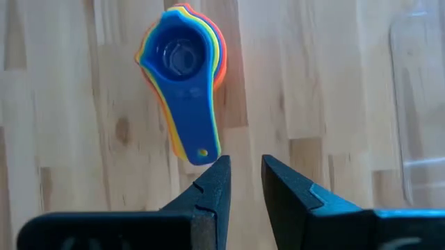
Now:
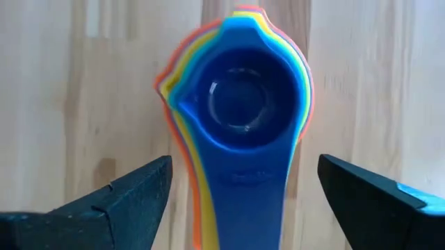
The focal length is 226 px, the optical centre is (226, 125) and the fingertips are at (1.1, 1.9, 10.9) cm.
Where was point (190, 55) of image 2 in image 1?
[148, 36]
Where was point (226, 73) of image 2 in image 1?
[171, 42]
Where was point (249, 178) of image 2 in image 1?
[187, 95]
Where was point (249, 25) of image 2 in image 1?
[174, 13]
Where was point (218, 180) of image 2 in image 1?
[171, 99]
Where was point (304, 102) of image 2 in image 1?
[212, 51]
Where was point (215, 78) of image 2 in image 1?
[165, 47]
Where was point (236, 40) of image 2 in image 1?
[168, 23]
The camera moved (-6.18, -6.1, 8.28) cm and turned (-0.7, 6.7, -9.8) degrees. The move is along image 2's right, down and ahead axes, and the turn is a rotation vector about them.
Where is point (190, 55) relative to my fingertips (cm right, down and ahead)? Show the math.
Match in image 1: (148, 36)
Lens distortion: small
Without the rotation = (148, 36) rotated by (0.7, -6.7, 9.8) degrees = (134, 14)
Disparity in x = 134 − 190 = -56 px
Pixels from centre = 134 − 226 = -92 px
Depth = (focal length × move right − pixels from centre × move ahead) / disparity = (226 × (-6.18) − (-92) × 8.28) / (-56) = (-1396.68 − (-761.76)) / (-56) = -634.92 / (-56) = 11.3 cm
Right of the camera = (x − centre x) × depth / focal length = (190 − 226) × 11.3 / 226 = -1.8 cm
Down from the camera = (y − centre y) × depth / focal length = (55 − 125) × 11.3 / 226 = -3.5 cm
Offset = (right, down, depth) − fingertips = (-1.8, -3.5, 11.3) − (1.1, 1.9, 10.9) = (-2.9, -5.4, 0.4) cm
Is that point where the fingertips would close? no
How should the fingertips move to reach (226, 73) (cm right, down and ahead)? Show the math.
Match in image 1: (171, 42)
Lens distortion: small
Without the rotation = (171, 42) rotated by (0.7, -6.7, 9.8) degrees = (158, 25)
Disparity in x = 158 − 226 = -68 px
Pixels from centre = 158 − 226 = -68 px
Depth = (focal length × move right − pixels from centre × move ahead) / disparity = (226 × (-6.18) − (-68) × 8.28) / (-68) = (-1396.68 − (-563.04)) / (-68) = -833.64 / (-68) = 12.3 cm
Right of the camera = (x − centre x) × depth / focal length = (226 − 226) × 12.3 / 226 = 0.0 cm
Down from the camera = (y − centre y) × depth / focal length = (73 − 125) × 12.3 / 226 = -2.8 cm
Offset = (right, down, depth) − fingertips = (0.0, -2.8, 12.3) − (1.1, 1.9, 10.9) = (-1.1, -4.7, 1.4) cm
Is that point where the fingertips would close? no
